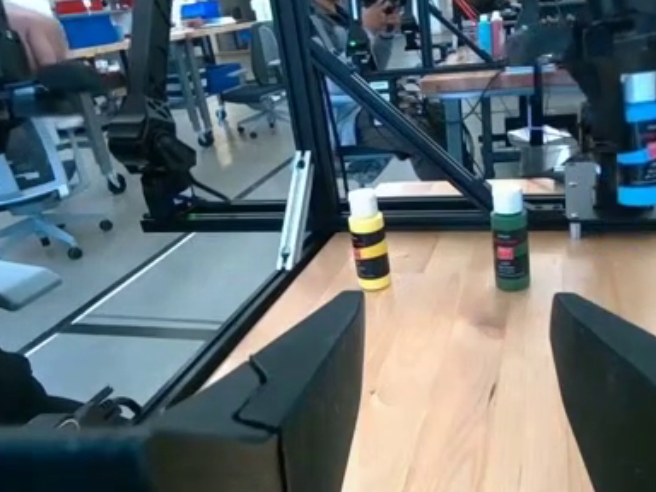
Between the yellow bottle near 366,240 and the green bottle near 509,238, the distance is 137 mm.
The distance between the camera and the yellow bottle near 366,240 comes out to 538 mm.
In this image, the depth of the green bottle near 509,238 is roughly 488 mm.
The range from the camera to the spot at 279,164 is 4122 mm.
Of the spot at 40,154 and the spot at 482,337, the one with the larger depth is the spot at 40,154.
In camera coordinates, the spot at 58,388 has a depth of 2026 mm.
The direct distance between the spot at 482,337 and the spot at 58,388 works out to 1912 mm.
